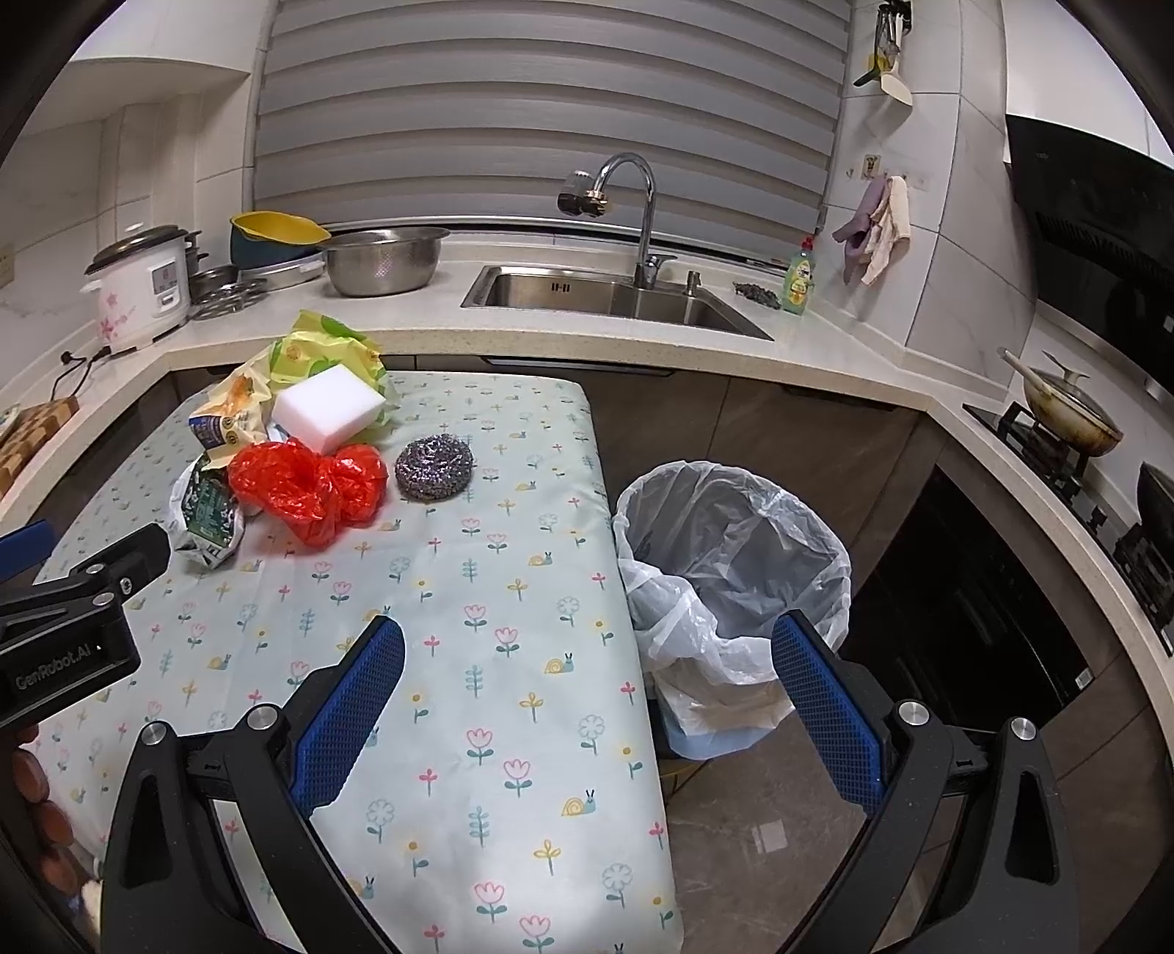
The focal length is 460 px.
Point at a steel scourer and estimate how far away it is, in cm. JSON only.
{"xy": [435, 467], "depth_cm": 39.5}
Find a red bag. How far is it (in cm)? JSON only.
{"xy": [309, 483], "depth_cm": 30.9}
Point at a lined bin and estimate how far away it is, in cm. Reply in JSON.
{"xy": [734, 544], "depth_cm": 53.5}
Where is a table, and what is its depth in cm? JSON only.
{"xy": [514, 588], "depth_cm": 33.5}
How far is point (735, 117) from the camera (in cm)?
87.0
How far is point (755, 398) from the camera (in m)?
0.744
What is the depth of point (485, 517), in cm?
39.3
